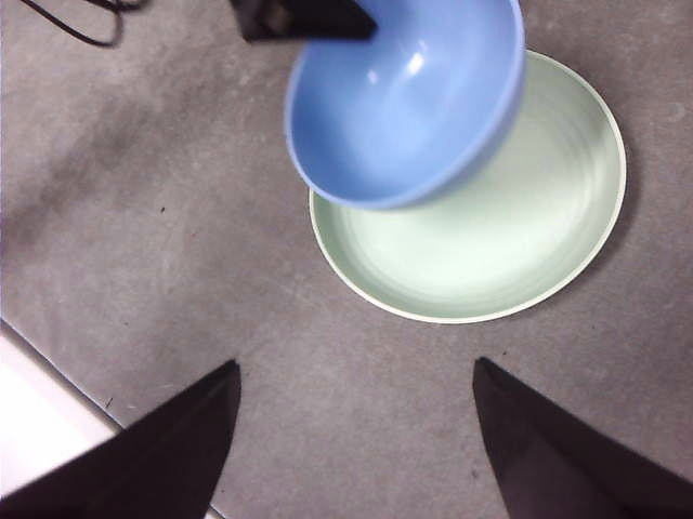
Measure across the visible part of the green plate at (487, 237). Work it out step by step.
Real span ≈ 19.0 cm
Edges: (354, 291), (616, 124)
Apparent span = √((616 - 354)² + (291 - 124)²) = 311 px
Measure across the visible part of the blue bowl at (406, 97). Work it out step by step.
Real span ≈ 12.6 cm
Edges: (285, 104), (519, 104)
Apparent span = 519 - 285 = 234 px
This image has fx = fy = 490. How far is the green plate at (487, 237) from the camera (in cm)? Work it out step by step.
Distance from the camera = focal length × real span / apparent span = 490 × 19.0 / 311 = 29.9 cm
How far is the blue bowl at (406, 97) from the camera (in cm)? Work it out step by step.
Distance from the camera = focal length × real span / apparent span = 490 × 12.6 / 234 = 26.4 cm
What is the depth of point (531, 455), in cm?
9.0
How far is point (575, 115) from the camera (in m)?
0.328
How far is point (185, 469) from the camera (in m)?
0.092
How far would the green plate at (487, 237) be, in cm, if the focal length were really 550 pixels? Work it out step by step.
Distance from the camera = focal length × real span / apparent span = 550 × 19.0 / 311 = 33.6 cm
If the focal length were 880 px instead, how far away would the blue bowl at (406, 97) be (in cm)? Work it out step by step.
Distance from the camera = focal length × real span / apparent span = 880 × 12.6 / 234 = 47.4 cm
